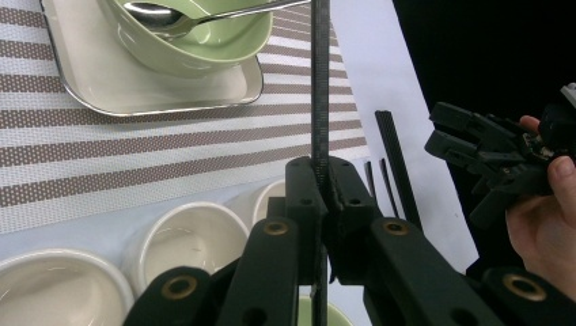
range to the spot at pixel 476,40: 0.585 m
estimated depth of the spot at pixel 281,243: 0.067 m
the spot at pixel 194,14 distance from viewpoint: 0.251 m
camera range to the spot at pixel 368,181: 0.357 m
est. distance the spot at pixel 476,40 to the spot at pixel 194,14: 0.577 m
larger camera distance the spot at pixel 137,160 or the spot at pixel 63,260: the spot at pixel 137,160
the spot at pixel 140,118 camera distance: 0.217 m
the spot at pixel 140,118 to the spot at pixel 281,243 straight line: 0.192 m
